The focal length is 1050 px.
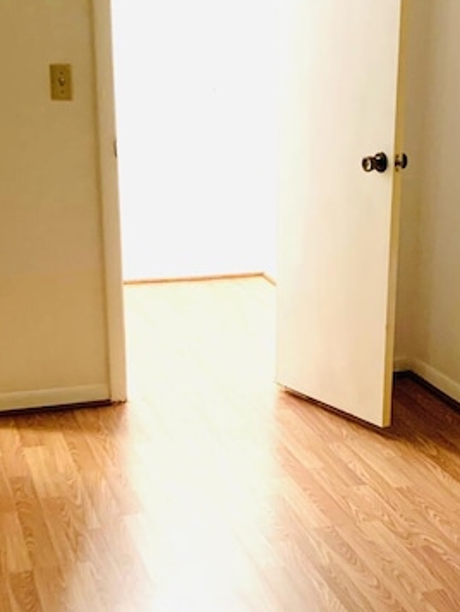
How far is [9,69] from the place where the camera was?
3507mm

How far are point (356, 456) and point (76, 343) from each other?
1.11m

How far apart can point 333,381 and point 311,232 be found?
54 cm

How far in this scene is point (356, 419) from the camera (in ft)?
12.1

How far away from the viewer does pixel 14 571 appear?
8.67 feet

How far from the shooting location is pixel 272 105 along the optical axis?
560 cm

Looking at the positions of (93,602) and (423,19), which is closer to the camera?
(93,602)

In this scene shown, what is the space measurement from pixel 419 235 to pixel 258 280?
1.82m

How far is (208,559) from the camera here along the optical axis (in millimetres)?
2691

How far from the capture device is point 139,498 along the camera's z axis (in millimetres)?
3065

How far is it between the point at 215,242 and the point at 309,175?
2099mm

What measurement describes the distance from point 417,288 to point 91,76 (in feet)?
4.83

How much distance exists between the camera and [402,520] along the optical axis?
9.53ft

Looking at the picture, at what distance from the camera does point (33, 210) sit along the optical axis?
3.63m

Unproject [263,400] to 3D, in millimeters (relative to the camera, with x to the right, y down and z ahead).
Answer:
(126, 353, 3900)

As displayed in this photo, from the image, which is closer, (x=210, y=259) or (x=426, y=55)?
(x=426, y=55)

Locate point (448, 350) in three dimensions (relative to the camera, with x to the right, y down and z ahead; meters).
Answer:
(0.82, 0.17, 3.91)

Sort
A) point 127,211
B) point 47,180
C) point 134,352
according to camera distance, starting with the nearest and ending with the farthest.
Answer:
1. point 47,180
2. point 134,352
3. point 127,211

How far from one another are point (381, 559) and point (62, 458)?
1.17 meters

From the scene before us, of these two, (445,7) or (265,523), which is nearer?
(265,523)

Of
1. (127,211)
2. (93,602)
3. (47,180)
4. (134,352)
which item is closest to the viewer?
(93,602)

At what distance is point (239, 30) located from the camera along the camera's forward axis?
563 centimetres

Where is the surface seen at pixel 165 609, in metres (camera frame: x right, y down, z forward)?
(-0.15, 0.72, 2.45)
